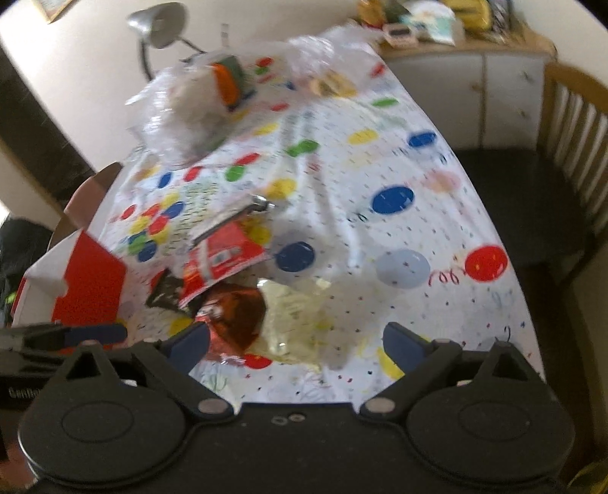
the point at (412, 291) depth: 9.5 inches
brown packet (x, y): (235, 315)
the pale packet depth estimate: 8.7 inches
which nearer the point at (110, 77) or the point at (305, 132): the point at (305, 132)
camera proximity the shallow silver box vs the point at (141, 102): shallow silver box not found
